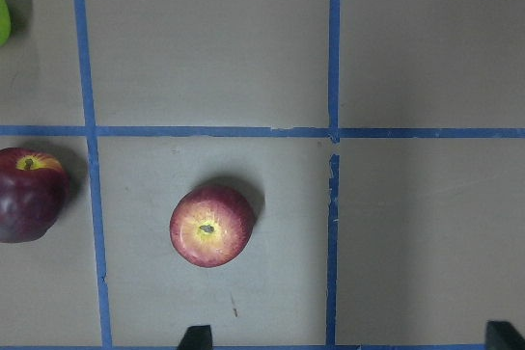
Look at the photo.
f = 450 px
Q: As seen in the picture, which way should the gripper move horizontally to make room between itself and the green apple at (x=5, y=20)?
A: Right
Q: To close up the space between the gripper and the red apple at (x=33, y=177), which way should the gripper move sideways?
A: Left
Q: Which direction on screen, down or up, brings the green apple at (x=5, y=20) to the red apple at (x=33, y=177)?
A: Down
